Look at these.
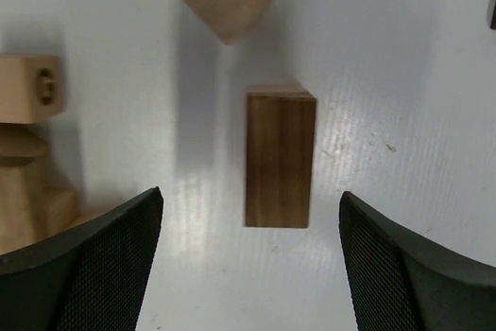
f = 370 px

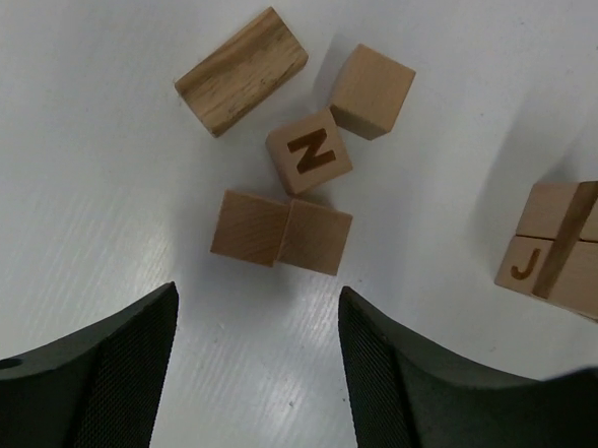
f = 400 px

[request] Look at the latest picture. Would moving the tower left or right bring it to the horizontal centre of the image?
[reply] left
